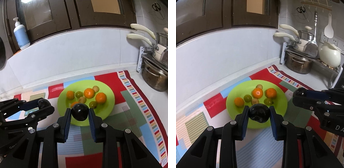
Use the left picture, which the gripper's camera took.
Estimate how far from the lens the soap bottle located at [21, 34] is.
(A) 460 millimetres (B) 103 millimetres (C) 218 millimetres (D) 49 millimetres

(C) 218 millimetres

Estimate depth: the patchwork mat located at [143, 116].
(A) 201 millimetres (B) 370 millimetres (C) 110 millimetres

(A) 201 millimetres

Distance, the point at [75, 42] to the soap bottle located at [21, 34]?
(A) 125 millimetres (B) 179 millimetres (C) 256 millimetres (D) 87 millimetres

(C) 256 millimetres

Estimate depth: the green plate located at [109, 90].
(A) 1216 millimetres (B) 600 millimetres (C) 296 millimetres

(C) 296 millimetres

Tell me the distance from the viewpoint to the point at [75, 42].
(A) 295 millimetres (B) 164 millimetres (C) 530 millimetres (D) 91 millimetres

(A) 295 millimetres

How far does the point at [137, 98] lie from the point of view of this shot?
(A) 264 millimetres (B) 453 millimetres

(A) 264 millimetres

How far back from the lens is the point at [89, 33]?
(A) 126 millimetres (B) 278 millimetres (C) 187 millimetres

(B) 278 millimetres

From the camera, how far is the point at [68, 91]?
(A) 218 millimetres (B) 308 millimetres (C) 154 millimetres (D) 109 millimetres

(B) 308 millimetres

